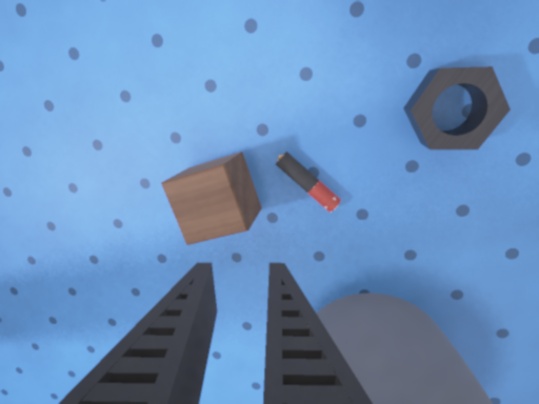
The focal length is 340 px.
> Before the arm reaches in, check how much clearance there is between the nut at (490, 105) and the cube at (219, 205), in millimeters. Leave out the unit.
95
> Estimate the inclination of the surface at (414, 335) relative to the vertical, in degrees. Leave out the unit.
7
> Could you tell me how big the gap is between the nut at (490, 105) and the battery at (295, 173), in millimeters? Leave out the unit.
54
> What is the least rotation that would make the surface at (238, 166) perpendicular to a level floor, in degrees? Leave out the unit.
0
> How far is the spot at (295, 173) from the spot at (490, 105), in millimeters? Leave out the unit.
101
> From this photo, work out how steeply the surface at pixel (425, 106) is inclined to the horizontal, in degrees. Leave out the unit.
0
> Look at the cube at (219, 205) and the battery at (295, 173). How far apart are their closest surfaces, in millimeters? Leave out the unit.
18
